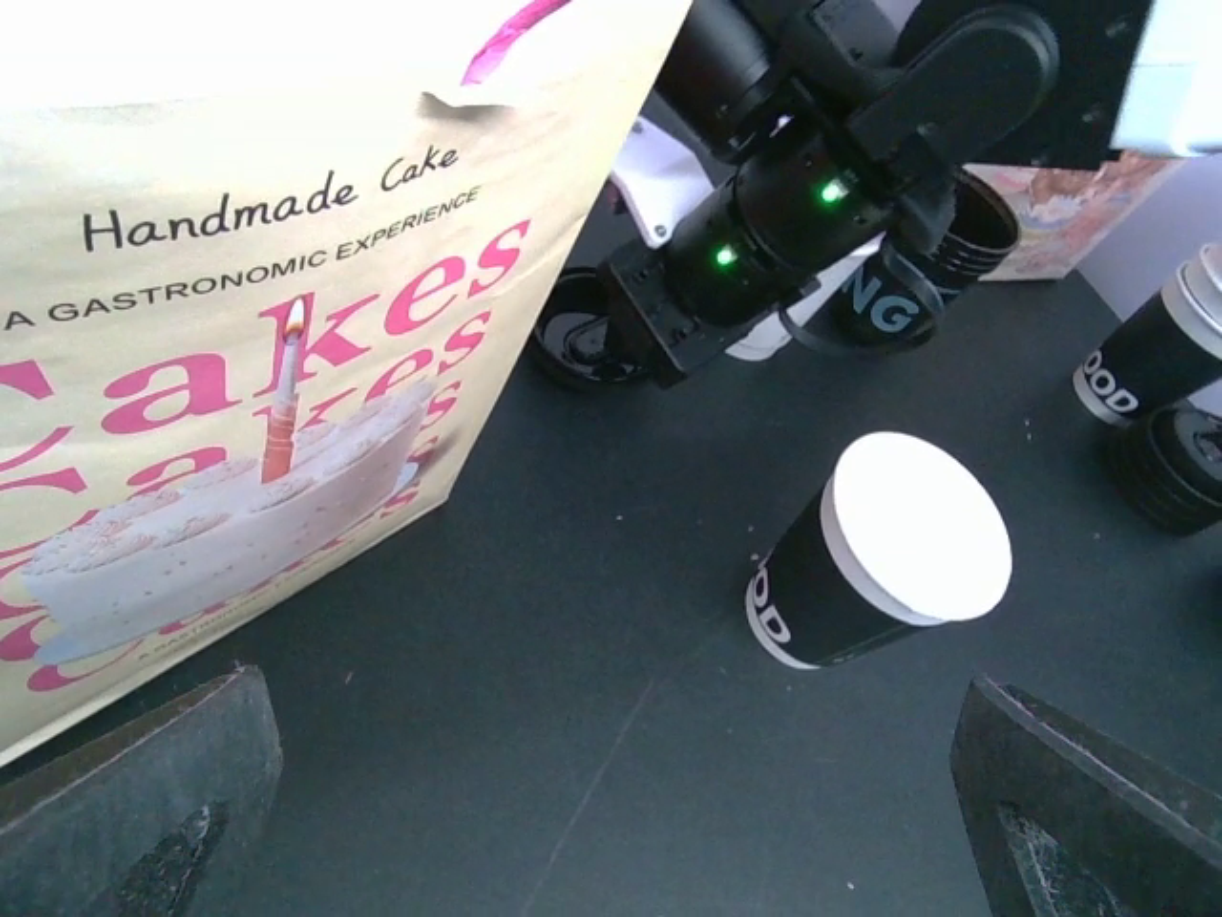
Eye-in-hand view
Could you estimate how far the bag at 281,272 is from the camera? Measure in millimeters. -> around 121 millimeters
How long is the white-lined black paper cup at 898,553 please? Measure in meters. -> around 0.119 meters
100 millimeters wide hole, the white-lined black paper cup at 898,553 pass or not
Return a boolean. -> true
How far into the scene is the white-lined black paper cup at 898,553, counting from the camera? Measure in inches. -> around 11.8 inches
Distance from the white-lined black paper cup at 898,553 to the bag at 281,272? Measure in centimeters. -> around 25.5 centimeters
